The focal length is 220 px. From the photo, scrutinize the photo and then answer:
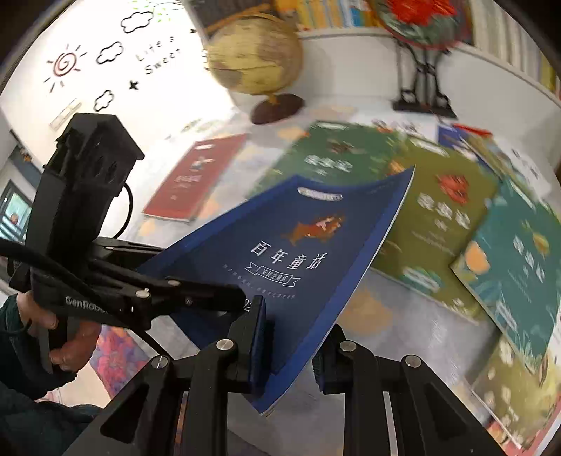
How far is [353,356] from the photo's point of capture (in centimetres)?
6.9

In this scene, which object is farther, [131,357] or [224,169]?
[224,169]

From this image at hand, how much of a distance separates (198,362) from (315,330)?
0.050 metres

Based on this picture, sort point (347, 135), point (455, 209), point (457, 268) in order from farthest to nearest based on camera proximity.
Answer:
point (347, 135) → point (455, 209) → point (457, 268)

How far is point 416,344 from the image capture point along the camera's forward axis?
15.2cm

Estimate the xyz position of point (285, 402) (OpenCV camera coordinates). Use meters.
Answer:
(0.004, 0.145, 0.160)

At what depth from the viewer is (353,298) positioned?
193 mm

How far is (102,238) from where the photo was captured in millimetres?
149

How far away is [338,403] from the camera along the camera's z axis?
0.148 metres

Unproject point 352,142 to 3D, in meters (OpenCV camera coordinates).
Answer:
(0.108, -0.158, 0.291)

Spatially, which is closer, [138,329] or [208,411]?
[208,411]

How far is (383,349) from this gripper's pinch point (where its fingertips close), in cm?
11.0

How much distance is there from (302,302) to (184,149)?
552 mm

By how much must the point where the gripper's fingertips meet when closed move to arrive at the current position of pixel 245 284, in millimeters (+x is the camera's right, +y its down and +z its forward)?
(-25, -11, 10)

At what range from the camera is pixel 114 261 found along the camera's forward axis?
0.443 ft

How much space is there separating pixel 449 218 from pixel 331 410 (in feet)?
0.737

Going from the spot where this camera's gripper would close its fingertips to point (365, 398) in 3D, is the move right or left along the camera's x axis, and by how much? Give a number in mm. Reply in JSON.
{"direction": "right", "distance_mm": 24}

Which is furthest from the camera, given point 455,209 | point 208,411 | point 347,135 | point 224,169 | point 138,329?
point 224,169

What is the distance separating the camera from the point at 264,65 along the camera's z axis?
286 millimetres

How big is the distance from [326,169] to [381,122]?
0.552 ft

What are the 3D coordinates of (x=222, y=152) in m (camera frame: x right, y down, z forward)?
(-0.118, -0.188, 0.393)

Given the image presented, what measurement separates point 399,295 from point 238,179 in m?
0.282

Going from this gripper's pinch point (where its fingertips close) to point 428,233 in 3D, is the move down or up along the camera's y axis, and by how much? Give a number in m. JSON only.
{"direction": "up", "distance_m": 0.049}

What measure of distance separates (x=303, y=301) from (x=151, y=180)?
0.535 meters

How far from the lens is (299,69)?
0.336m

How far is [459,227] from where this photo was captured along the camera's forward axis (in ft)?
0.561

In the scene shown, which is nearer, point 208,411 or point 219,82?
point 208,411
